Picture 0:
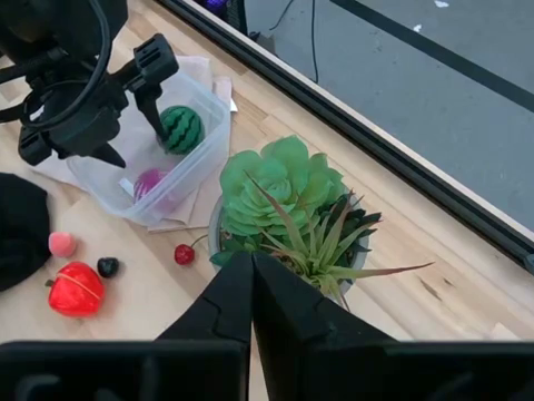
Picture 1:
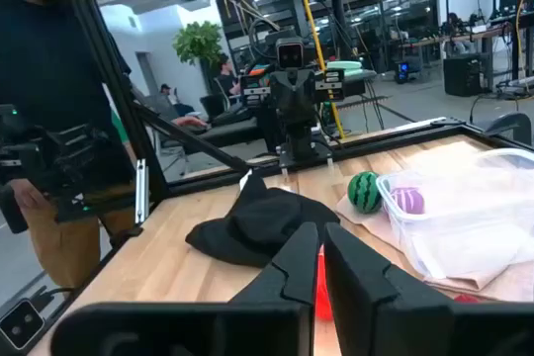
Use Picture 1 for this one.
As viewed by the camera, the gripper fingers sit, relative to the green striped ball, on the left.
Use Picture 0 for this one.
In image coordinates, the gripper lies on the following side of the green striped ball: right.
